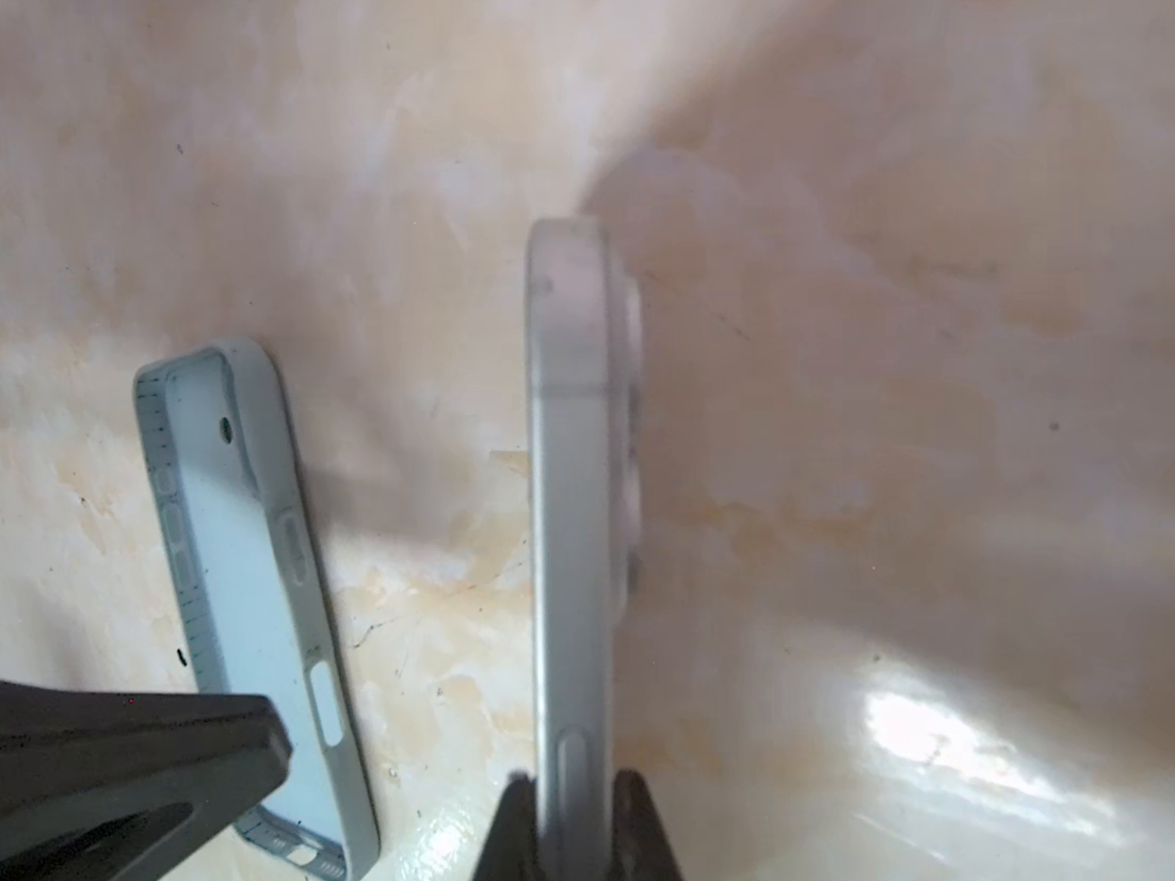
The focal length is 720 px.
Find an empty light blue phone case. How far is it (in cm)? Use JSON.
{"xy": [256, 594], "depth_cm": 22.1}
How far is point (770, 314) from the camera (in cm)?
11.2
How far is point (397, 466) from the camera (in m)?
0.174
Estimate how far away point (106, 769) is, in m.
0.119
